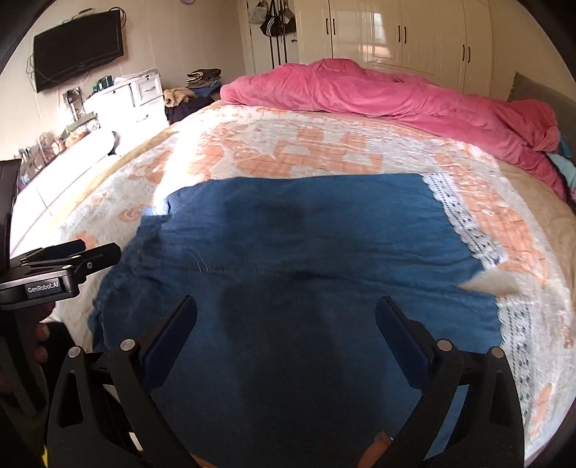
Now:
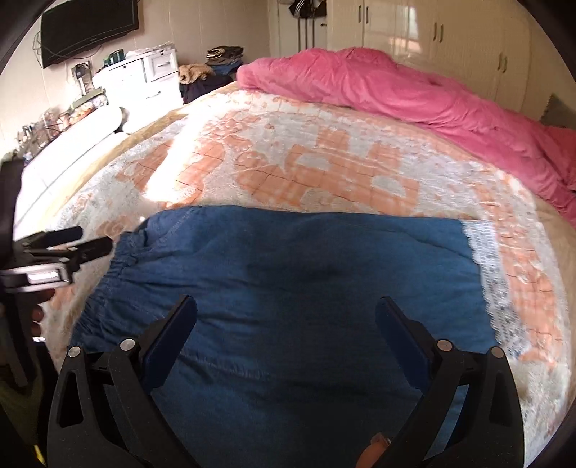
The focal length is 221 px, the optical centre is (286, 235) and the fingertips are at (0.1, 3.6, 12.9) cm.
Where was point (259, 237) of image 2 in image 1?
[262, 192]
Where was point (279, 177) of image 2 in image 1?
[271, 161]
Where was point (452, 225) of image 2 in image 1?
[413, 177]
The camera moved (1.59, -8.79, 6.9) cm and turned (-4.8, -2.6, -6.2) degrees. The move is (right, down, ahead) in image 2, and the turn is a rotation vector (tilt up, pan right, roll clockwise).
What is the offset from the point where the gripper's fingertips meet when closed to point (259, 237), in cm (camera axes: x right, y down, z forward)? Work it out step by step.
In image 1: (262, 192)
Lens distortion: small
With the camera's turn undone = (262, 192) rotated by (4.8, 2.6, 6.2) degrees = (278, 171)
Shift in y = 171 - 237 = -66 px
Pixels from centre = 171 - 235 = -64 px
Depth = (focal length * move down - pixels from centre * move ahead) / shift = (221 * (-8.79) - (-64) * 6.9) / (-66) = (-1942.59 - (-441.6)) / (-66) = -1500.99 / (-66) = 22.7 cm
Right of the camera = (x - centre x) * depth / focal length = (259 - 286) * 22.7 / 221 = -2.8 cm
Down from the camera = (y - centre y) * depth / focal length = (237 - 235) * 22.7 / 221 = 0.2 cm
Offset = (right, down, depth) - fingertips = (-2.8, 0.2, 22.7) - (0.1, 3.6, 12.9) = (-2.9, -3.4, 9.8) cm
Between the fingers? no
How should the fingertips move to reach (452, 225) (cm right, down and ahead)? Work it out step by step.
In image 1: (413, 177)
Lens distortion: too large to triangulate
Depth by eye ≈ 23.7 cm
Right of the camera ≈ 22.5 cm
Down from the camera ≈ -1.4 cm
Offset = (right, down, depth) - fingertips = (22.5, -1.4, 23.7) - (0.1, 3.6, 12.9) = (22.4, -5.0, 10.8) cm
Between the fingers? no
